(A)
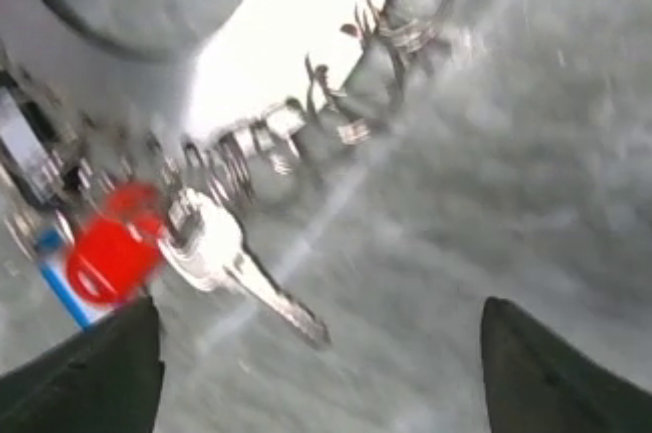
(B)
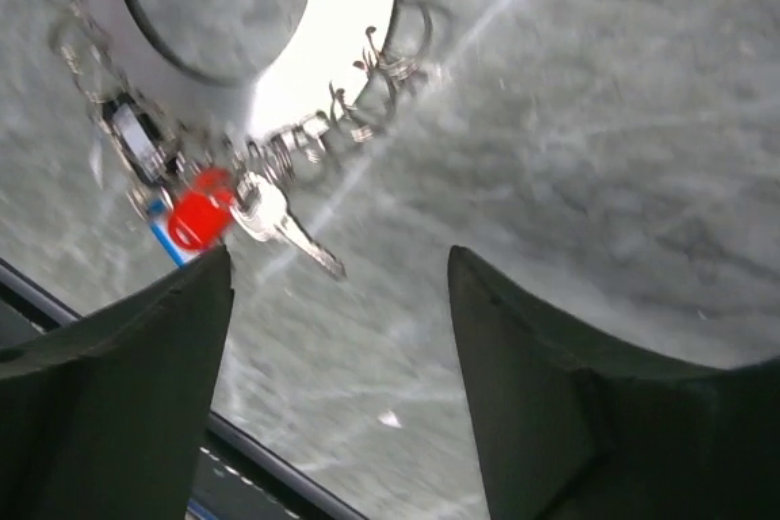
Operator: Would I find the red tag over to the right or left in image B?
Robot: Left.
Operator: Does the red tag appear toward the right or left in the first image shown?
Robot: Left.
